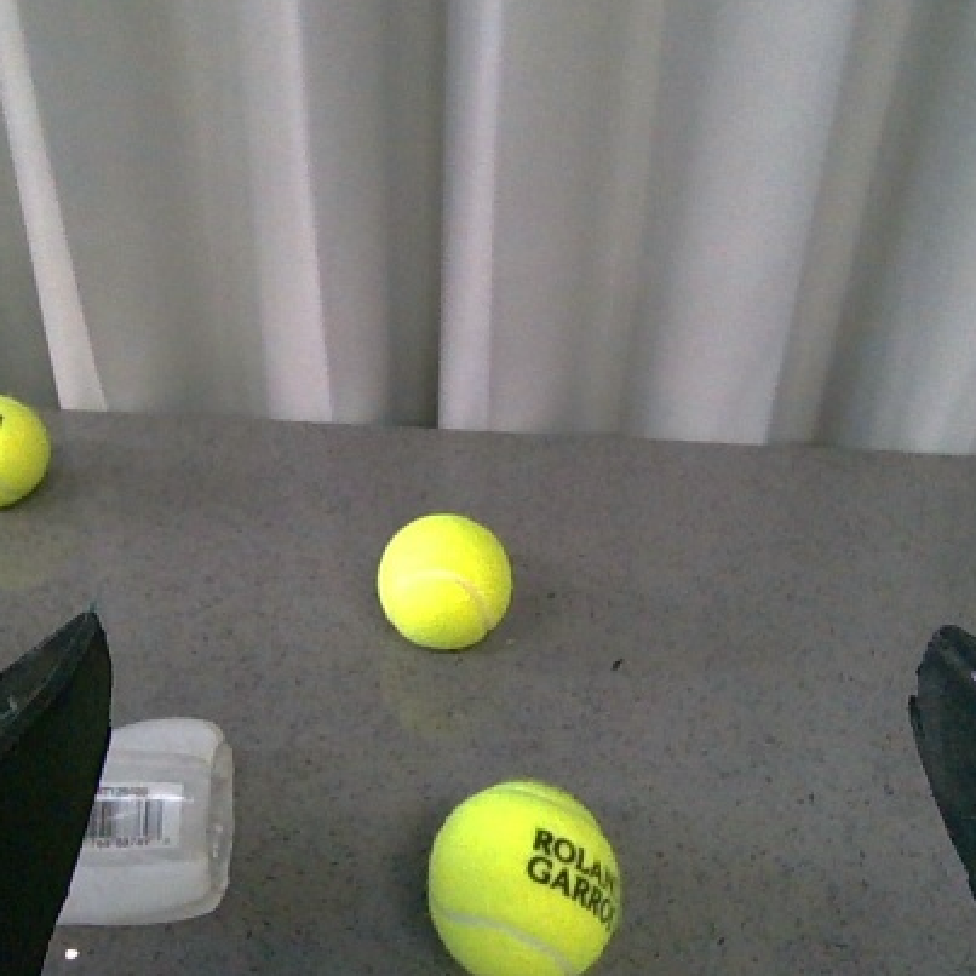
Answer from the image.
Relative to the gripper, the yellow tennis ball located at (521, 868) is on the right.
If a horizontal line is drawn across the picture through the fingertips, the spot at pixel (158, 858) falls below it.
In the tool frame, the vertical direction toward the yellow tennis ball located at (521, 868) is down.
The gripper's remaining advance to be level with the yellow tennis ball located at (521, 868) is 12.7 centimeters.
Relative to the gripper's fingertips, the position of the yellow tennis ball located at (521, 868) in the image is lower.
